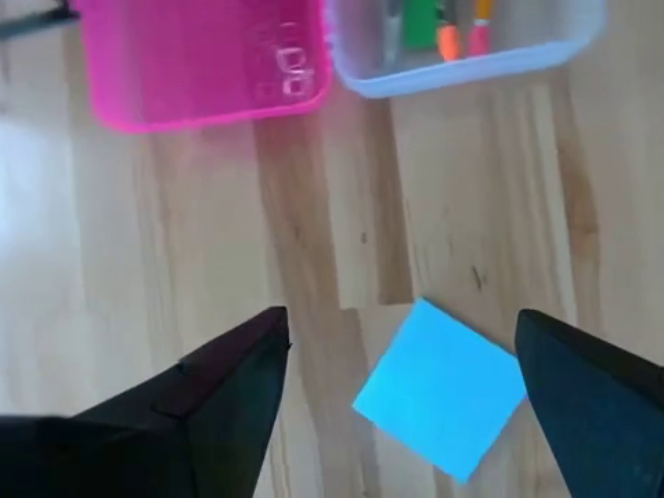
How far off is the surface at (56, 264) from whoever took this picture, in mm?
It's roughly 325mm from the lens.

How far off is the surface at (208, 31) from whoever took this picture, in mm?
It's roughly 293mm from the lens.

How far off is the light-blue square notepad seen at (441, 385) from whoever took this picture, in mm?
It's roughly 247mm from the lens.

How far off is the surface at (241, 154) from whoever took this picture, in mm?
It's roughly 288mm from the lens.

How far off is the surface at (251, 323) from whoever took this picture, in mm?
It's roughly 96mm from the lens.

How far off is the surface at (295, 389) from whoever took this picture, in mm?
It's roughly 277mm from the lens.

